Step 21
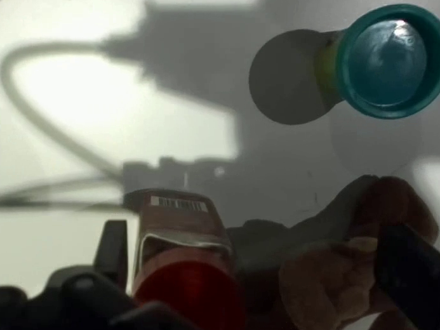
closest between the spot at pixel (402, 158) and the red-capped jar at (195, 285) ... The red-capped jar at (195, 285)
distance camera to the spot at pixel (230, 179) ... 11 inches
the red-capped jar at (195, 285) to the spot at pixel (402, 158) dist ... 7 inches
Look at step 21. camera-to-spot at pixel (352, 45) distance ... 9 inches
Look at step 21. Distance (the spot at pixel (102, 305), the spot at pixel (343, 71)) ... 6 inches
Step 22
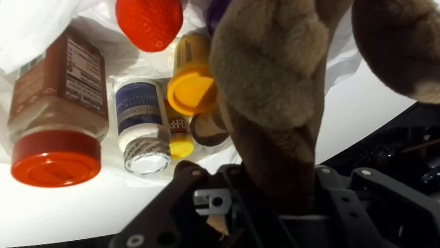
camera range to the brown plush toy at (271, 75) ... 4 inches
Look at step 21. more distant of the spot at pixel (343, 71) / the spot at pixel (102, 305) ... The spot at pixel (343, 71)
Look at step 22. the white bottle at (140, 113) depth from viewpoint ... 9 inches
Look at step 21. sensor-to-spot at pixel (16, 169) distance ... 10 inches
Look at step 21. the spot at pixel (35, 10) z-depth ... 10 inches
